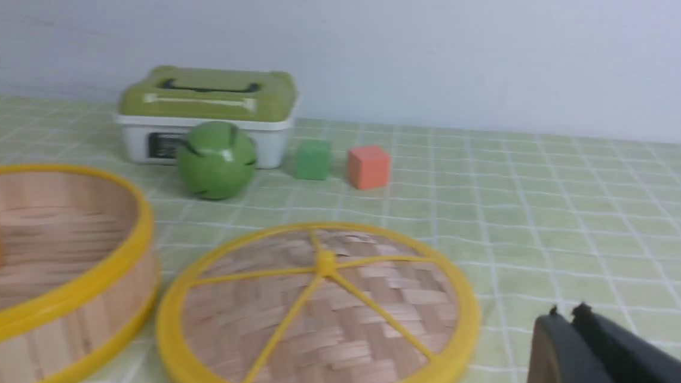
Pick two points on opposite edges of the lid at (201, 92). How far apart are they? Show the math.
Real span ~ 18.7 cm
Opposite edges: (127, 89), (296, 97)
Span in the image = sqrt((296 - 127)**2 + (97 - 89)**2) = 169 px
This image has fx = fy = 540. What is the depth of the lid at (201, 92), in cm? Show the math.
Depth = focal length * real span / span in the image = 540 * 18.7 / 169 = 59.8 cm
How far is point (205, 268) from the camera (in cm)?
41.2
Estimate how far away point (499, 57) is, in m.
0.728
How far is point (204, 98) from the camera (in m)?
0.592
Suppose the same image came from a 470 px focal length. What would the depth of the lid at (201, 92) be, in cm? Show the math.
Depth = focal length * real span / span in the image = 470 * 18.7 / 169 = 52.0 cm
